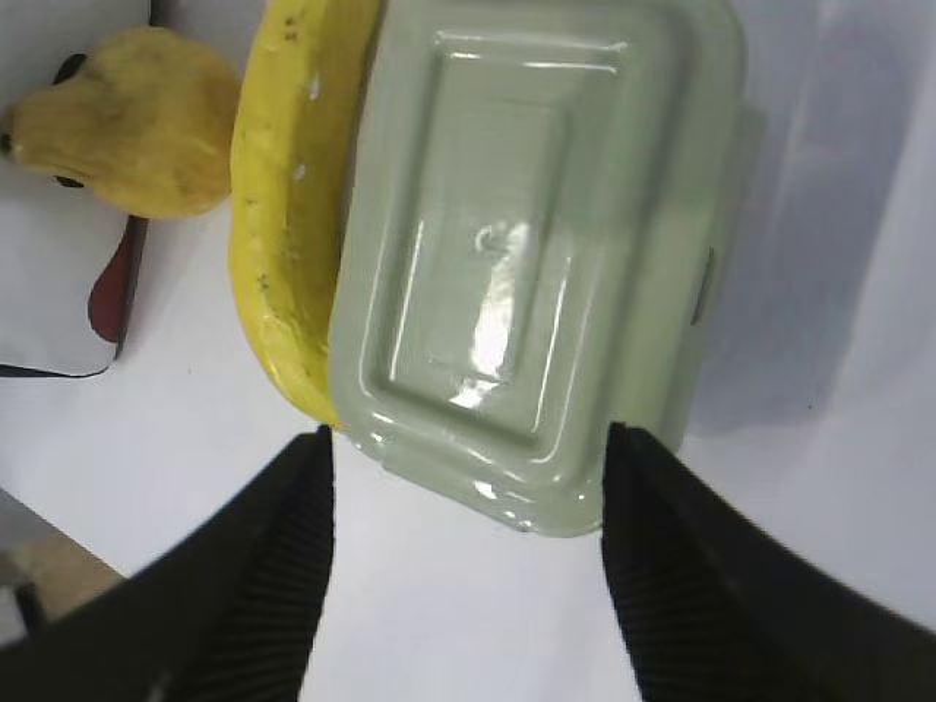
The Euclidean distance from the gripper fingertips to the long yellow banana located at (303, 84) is 18cm.
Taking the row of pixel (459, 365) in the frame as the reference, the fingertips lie below it.
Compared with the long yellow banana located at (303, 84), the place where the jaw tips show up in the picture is lower.
